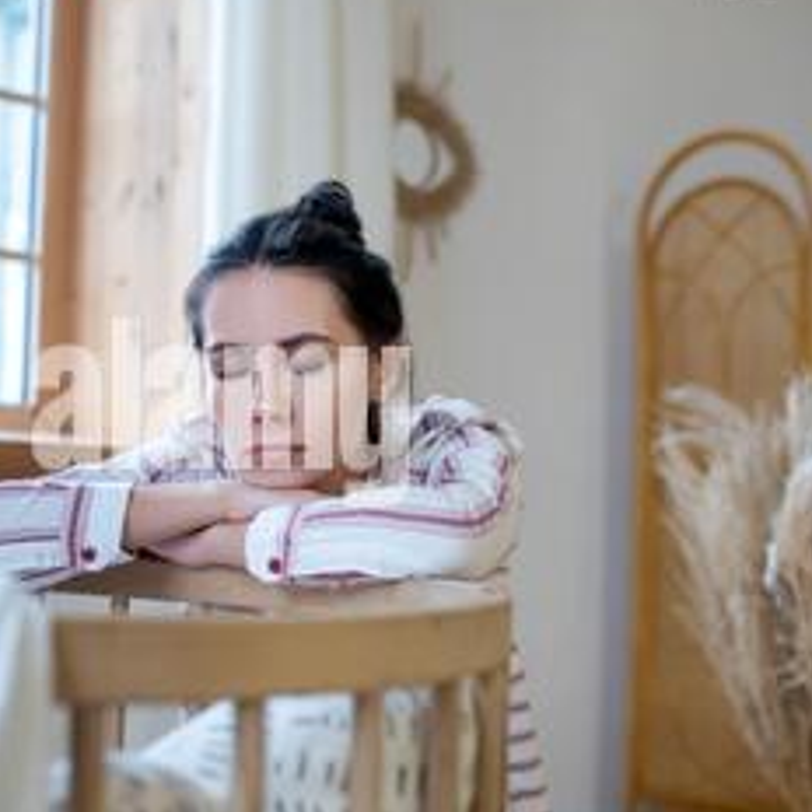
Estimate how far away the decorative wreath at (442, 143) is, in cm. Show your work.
Edges: (415, 77), (414, 227)
True size ≈ 29.4 cm
Apparent size = √((415 - 414)² + (227 - 77)²) = 150 px
Focal length ≈ 1370 px
Depth = focal length × true size / apparent size = 1370 × 29.4 / 150 = 268.5 cm
